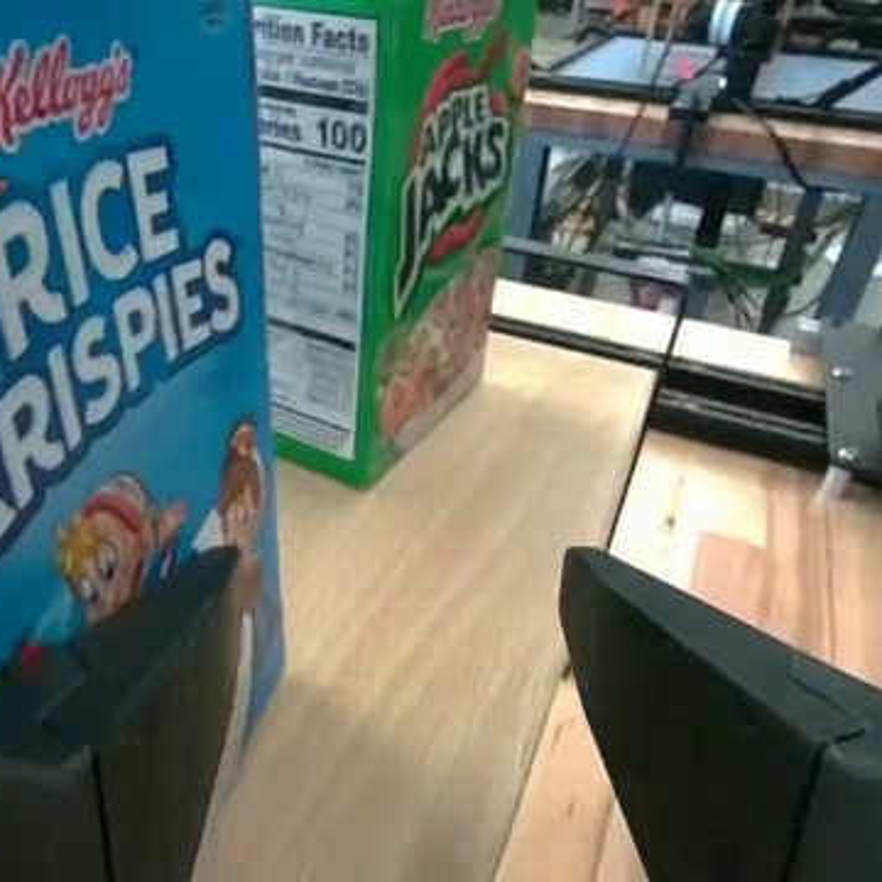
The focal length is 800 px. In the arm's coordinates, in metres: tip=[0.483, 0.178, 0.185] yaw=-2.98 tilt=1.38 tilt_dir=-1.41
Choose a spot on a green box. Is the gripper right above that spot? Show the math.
Green box: pixel (398, 221)
Going straight down, the gripper lands at: (396, 785)
Error right in the picture ≈ 0.001 m
Error up in the picture ≈ 0.080 m
Picture right, in the arm's axes = (cos(yaw), sin(yaw)) = (cos(-2.98), sin(-2.98)) = (-0.987, -0.161)
Picture up, in the arm's axes = (-sin(yaw), cos(yaw)) = (0.161, -0.987)
Move = error right × picture right + error up × picture up = 0.001 × (-0.987, -0.161) + 0.080 × (0.161, -0.987) = (0.012, -0.079) m
Goal = tip + move = (0.483, 0.178) + (0.012, -0.079) = (0.495, 0.099) m
Distance to move = √(0.012² + (-0.079)²) = 0.080 m
Lined up (within 0.02 m)? 0.080 ≥ 0.02, so no
